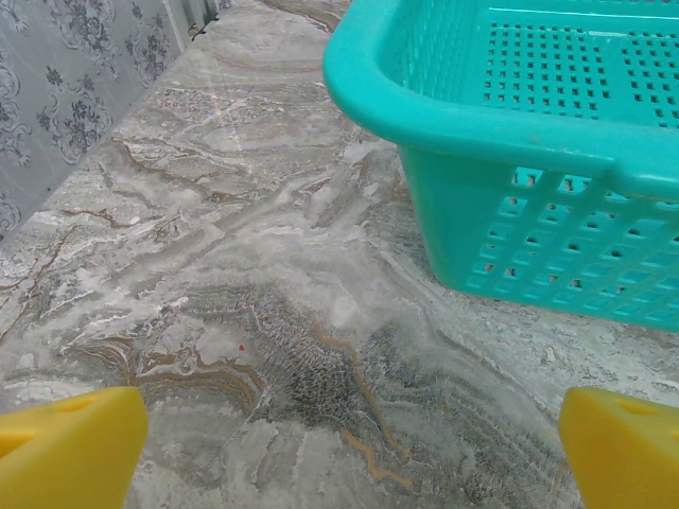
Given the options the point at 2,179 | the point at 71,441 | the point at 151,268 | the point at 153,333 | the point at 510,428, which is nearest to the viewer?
the point at 71,441

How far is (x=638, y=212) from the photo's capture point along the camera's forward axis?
0.333 feet

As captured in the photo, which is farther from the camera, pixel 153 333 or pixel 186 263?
pixel 186 263

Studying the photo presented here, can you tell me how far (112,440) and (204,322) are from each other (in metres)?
0.095

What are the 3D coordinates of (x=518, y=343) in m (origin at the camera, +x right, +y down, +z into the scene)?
(0.068, 0.035, 0.163)

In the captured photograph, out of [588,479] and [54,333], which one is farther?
[54,333]

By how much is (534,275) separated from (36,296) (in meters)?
0.214

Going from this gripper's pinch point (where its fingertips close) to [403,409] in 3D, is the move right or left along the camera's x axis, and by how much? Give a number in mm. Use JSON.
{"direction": "right", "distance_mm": 20}

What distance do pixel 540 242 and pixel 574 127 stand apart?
58 mm

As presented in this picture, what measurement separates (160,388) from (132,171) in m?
0.142

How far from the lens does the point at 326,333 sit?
0.559ft

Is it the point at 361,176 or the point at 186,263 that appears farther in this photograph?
the point at 361,176

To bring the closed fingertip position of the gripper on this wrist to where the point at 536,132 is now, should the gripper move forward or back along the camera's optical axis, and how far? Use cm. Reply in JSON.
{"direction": "back", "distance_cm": 1.8}

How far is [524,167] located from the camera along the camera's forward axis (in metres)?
0.079

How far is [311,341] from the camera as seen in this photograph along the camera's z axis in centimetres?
16.8

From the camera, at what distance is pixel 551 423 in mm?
144

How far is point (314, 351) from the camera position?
16.6 cm

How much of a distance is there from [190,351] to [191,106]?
0.187m

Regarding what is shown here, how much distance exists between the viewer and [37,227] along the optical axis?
0.218 m

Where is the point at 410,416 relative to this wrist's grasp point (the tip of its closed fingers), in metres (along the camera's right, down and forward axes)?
(0.022, 0.022, 0.055)

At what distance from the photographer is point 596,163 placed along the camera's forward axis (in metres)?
0.072

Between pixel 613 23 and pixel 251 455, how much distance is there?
0.380 meters

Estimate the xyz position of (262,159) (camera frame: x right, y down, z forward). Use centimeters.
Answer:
(-4.8, -5.6, 24.3)

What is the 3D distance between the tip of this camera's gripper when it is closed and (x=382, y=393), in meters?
0.064

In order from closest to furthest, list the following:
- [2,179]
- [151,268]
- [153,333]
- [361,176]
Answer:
1. [153,333]
2. [151,268]
3. [361,176]
4. [2,179]

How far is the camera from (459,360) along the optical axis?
0.525ft

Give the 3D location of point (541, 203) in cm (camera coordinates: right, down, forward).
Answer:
(5.2, -1.4, 10.9)
